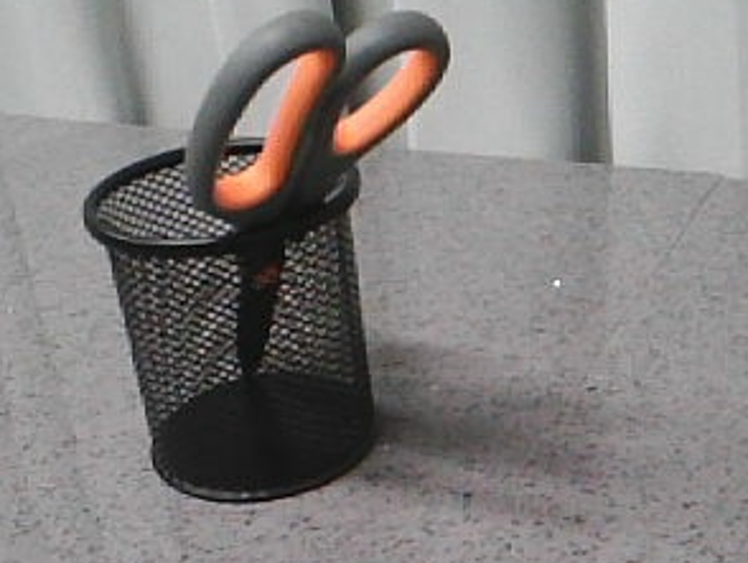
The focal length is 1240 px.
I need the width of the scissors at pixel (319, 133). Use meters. Roughly 0.077 meters
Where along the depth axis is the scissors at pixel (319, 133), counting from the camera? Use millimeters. Roughly 343 millimeters
